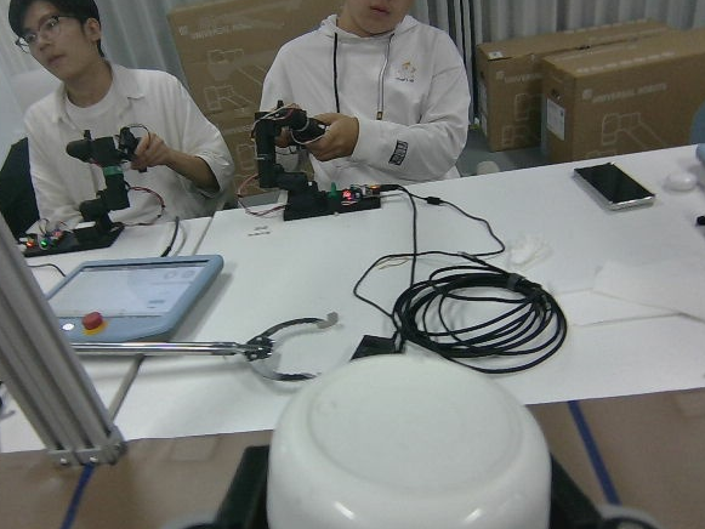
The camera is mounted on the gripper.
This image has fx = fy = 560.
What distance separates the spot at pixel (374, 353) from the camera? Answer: about 0.703 metres
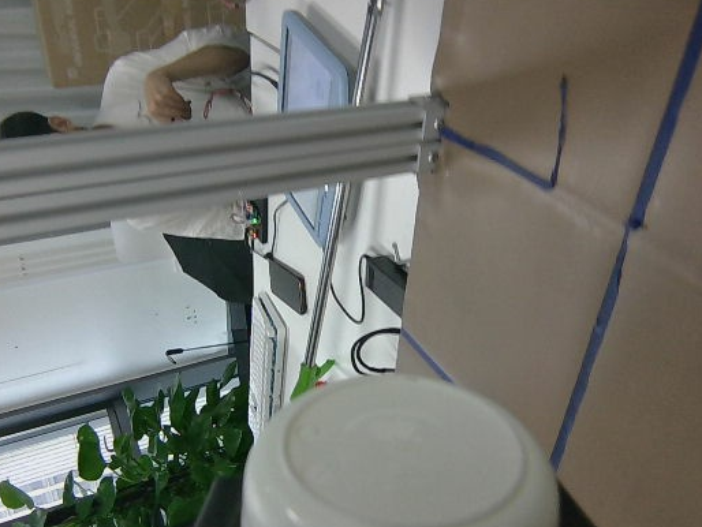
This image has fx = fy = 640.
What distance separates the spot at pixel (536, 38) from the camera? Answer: about 0.466 metres
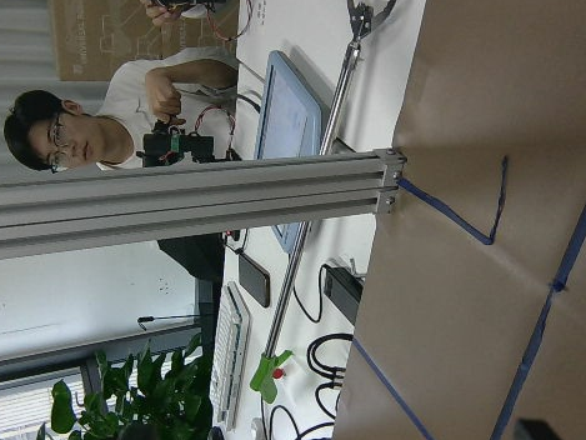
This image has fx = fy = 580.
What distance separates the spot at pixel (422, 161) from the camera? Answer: about 0.578 metres
